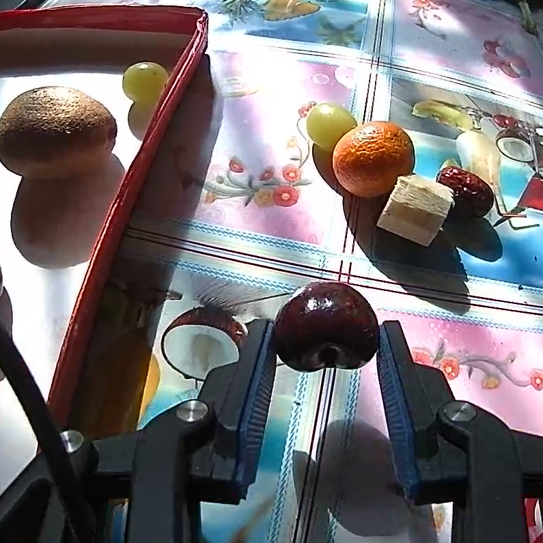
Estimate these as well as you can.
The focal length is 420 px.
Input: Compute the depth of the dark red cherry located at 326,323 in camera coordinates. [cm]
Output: About 11.2 cm
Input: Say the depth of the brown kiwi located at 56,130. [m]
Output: About 0.154 m
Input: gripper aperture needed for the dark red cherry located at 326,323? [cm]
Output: About 3.0 cm
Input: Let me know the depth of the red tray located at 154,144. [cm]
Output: About 17.1 cm
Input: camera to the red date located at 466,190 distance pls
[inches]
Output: About 7.3 in
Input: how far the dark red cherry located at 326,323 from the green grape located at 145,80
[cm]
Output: About 16.4 cm
